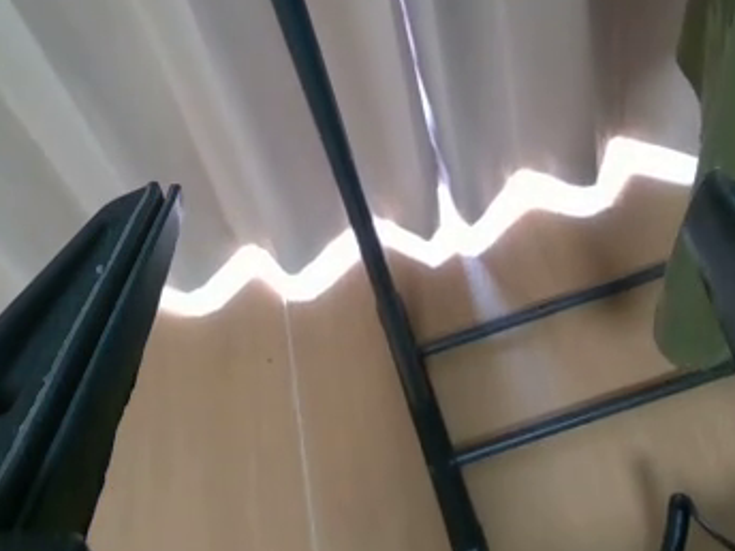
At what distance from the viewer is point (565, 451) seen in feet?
2.72

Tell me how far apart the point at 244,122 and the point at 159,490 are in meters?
0.48

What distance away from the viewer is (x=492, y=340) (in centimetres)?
92.8

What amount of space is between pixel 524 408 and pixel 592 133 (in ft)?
1.25

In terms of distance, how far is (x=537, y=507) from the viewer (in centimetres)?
80.1

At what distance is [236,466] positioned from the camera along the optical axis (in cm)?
90.9

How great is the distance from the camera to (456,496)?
2.672 feet

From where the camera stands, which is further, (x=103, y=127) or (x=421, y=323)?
(x=421, y=323)

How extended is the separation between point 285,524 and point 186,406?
0.738 feet

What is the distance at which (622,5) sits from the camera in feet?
2.59

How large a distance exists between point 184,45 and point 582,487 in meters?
0.65

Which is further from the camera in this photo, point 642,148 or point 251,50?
point 642,148

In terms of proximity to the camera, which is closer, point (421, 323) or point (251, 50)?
point (251, 50)

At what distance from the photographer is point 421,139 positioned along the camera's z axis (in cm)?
88.6

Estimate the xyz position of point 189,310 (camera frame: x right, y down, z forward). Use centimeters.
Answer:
(-26.8, 5.1, 105.7)

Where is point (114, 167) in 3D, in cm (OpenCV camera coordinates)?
(-29.3, -12.6, 80.5)

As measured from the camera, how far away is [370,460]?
34.33 inches

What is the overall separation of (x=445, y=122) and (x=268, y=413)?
17.58 inches

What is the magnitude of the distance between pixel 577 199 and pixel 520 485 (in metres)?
0.43

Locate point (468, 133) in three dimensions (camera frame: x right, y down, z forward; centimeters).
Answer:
(13.2, -18.6, 89.7)

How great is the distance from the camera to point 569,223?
99.9 centimetres
